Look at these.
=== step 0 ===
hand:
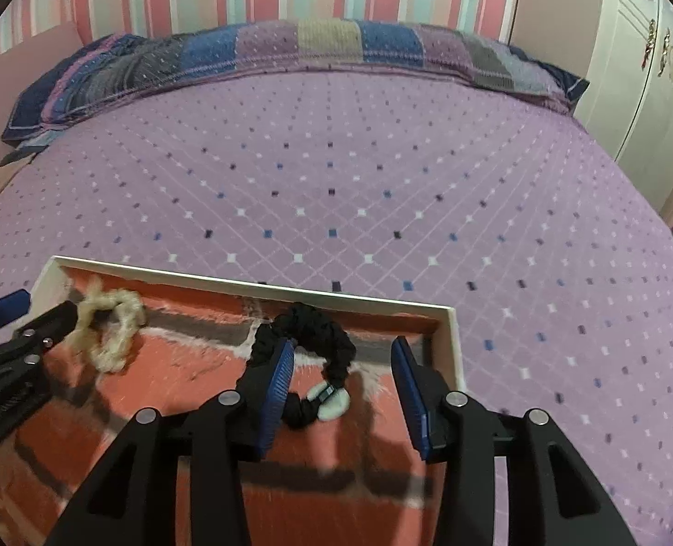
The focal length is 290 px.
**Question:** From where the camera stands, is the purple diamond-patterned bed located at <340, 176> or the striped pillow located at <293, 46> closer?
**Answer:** The purple diamond-patterned bed.

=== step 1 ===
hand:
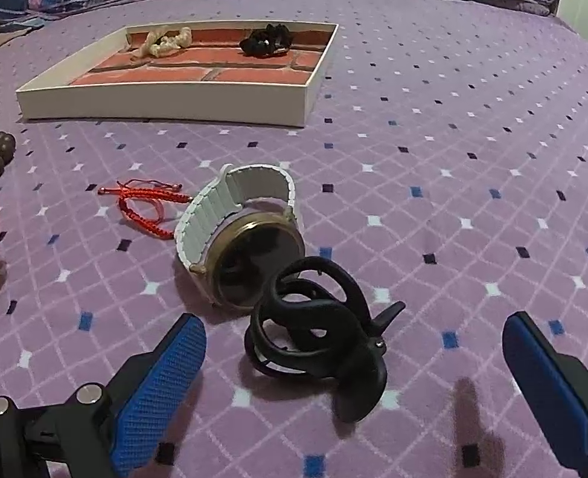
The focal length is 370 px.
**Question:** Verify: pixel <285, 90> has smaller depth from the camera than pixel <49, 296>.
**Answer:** No.

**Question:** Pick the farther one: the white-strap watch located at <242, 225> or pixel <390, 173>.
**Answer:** Pixel <390, 173>.

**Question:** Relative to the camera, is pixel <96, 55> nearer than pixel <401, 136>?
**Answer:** No.

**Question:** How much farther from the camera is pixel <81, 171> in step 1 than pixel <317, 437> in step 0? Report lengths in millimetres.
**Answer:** 101 mm.

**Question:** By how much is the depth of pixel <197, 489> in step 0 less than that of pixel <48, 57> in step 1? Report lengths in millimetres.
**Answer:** 499 mm.

